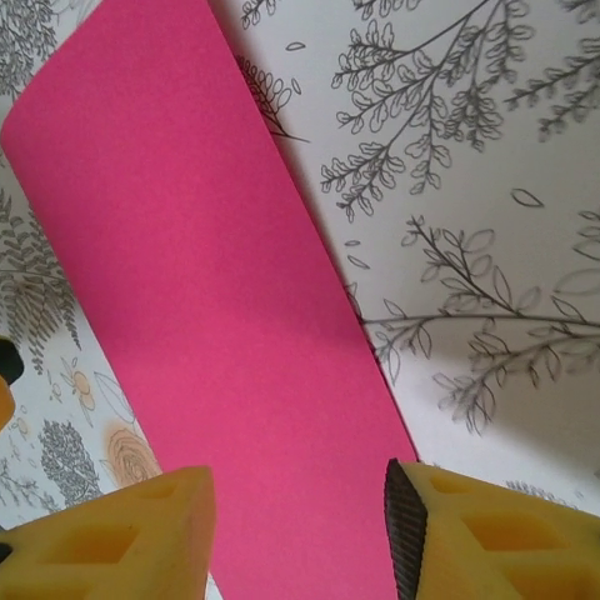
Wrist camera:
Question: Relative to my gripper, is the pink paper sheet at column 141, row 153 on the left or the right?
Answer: Left

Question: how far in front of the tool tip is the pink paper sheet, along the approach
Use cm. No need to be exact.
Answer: 8 centimetres

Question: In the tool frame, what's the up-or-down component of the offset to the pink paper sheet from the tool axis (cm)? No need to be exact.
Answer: Up: 5 centimetres

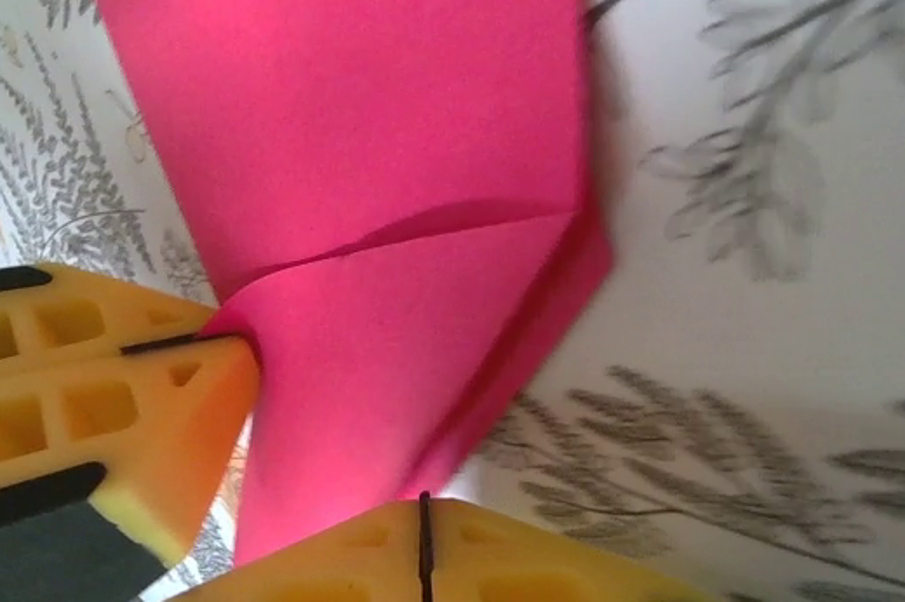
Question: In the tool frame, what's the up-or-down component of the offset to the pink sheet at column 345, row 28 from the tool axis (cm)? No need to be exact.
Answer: Up: 6 centimetres

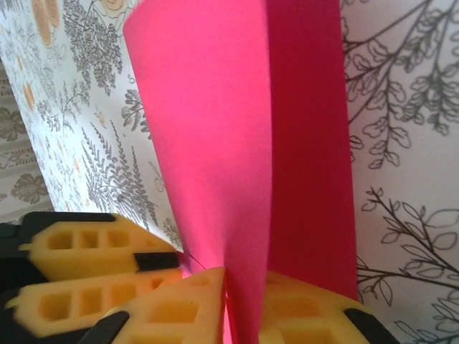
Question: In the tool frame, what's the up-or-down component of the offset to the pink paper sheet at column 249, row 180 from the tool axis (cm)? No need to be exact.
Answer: Up: 4 centimetres

